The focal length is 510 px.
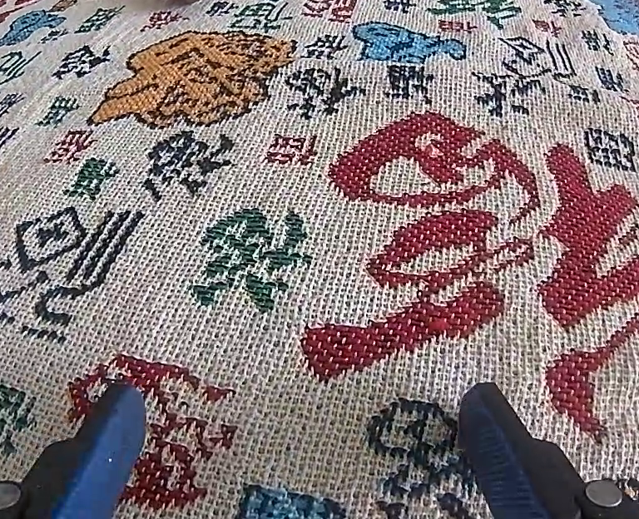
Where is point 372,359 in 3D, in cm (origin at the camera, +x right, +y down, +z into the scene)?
(1.4, 2.6, 13.4)

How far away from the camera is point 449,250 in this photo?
15.7 centimetres

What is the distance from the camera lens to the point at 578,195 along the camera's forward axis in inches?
6.75

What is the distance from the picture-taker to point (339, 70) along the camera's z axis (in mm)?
219

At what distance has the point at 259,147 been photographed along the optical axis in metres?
0.19

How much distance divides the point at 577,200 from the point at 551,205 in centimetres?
1.3

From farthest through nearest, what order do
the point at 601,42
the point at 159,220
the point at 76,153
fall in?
the point at 601,42 > the point at 76,153 > the point at 159,220

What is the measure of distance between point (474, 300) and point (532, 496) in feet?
0.25

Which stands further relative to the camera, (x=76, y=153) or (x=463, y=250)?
(x=76, y=153)

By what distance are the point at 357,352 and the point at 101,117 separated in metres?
0.16

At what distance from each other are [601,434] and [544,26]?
24.6 centimetres

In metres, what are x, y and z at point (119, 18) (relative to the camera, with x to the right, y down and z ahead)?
(-0.125, -0.152, 0.280)

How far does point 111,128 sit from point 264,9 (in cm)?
13.0

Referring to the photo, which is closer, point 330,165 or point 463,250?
point 463,250

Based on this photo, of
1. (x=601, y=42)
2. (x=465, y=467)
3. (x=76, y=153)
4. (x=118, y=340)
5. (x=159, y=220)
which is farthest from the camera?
(x=601, y=42)

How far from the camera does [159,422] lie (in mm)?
123

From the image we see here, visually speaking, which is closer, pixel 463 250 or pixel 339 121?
pixel 463 250

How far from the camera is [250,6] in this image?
281 millimetres

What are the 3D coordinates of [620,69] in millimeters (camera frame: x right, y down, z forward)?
(167, -104, 234)

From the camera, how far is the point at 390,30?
25.2 cm

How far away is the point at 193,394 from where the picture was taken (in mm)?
128

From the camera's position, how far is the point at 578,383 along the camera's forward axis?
0.13 meters

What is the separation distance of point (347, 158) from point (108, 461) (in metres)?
0.13
